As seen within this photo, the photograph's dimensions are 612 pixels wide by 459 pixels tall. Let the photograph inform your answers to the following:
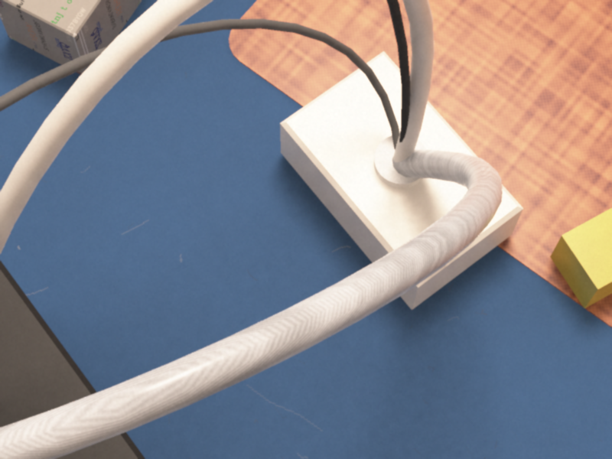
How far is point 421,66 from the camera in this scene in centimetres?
45.2

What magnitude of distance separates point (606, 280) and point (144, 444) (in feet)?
0.67

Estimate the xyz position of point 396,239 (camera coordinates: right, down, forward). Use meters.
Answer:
(0.037, 0.004, 0.541)

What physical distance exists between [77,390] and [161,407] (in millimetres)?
132

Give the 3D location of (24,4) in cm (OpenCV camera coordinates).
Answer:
(-12.2, -9.7, 57.3)

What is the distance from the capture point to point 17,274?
1.877ft

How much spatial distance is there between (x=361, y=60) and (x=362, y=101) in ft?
0.16

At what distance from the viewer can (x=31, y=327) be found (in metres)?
0.46

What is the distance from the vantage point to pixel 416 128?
0.51 meters

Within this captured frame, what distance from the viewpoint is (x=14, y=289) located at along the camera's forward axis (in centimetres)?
46.1

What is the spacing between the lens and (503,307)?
569 millimetres

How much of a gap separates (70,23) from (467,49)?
181 mm

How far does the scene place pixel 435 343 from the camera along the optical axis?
0.56 metres

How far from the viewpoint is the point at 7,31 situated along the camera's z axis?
606 millimetres

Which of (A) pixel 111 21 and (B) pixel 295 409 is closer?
(B) pixel 295 409

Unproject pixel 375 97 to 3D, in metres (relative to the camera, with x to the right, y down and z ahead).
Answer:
(0.030, -0.056, 0.563)

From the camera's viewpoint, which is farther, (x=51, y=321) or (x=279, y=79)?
(x=279, y=79)

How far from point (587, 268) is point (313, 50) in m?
0.16

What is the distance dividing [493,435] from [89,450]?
7.29 inches

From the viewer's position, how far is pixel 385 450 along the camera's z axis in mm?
547

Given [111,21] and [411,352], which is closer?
[411,352]
